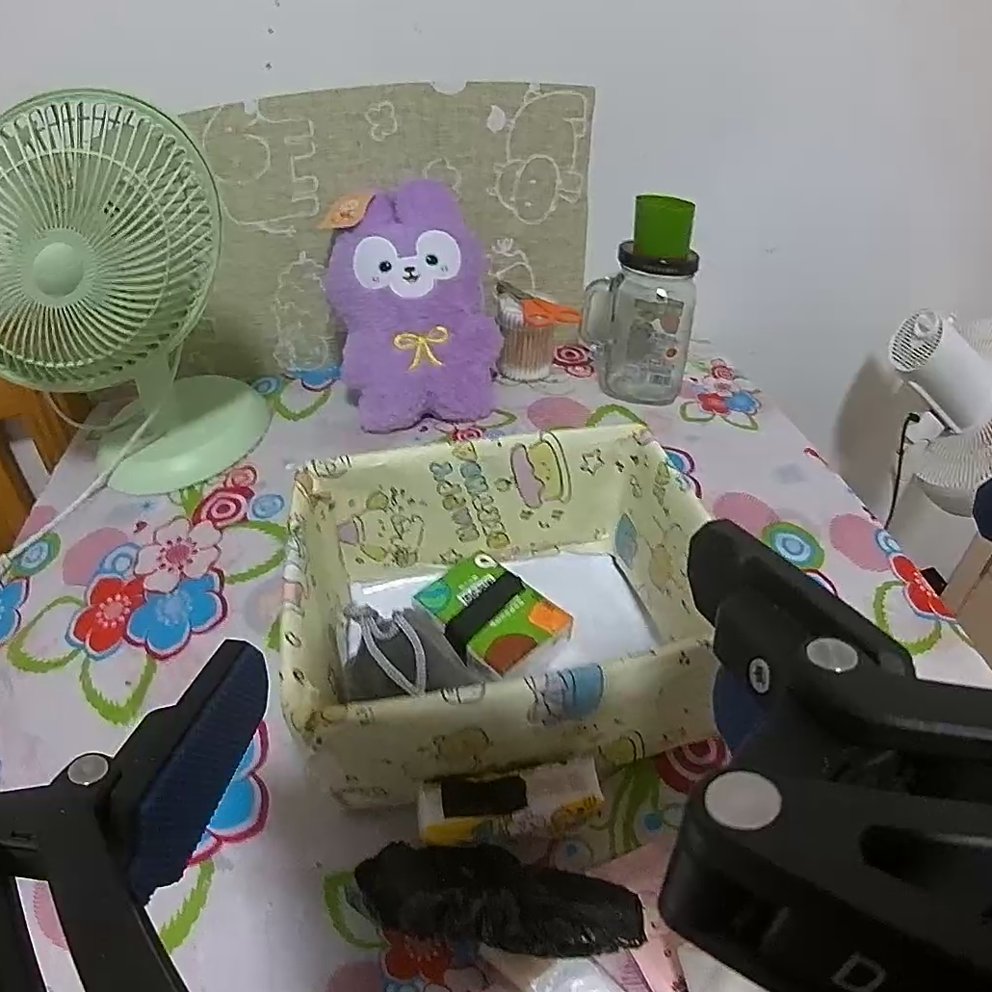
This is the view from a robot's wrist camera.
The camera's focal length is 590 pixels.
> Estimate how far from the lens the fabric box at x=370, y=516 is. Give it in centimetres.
32.3 cm, roughly.
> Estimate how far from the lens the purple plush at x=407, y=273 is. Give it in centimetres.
46.5 cm, roughly.
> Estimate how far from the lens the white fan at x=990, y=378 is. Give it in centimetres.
54.2 cm, roughly.
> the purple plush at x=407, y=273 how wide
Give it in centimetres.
It measures about 12.2 cm.
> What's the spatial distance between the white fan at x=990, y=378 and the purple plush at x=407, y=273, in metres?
Around 0.712 m, point to point.
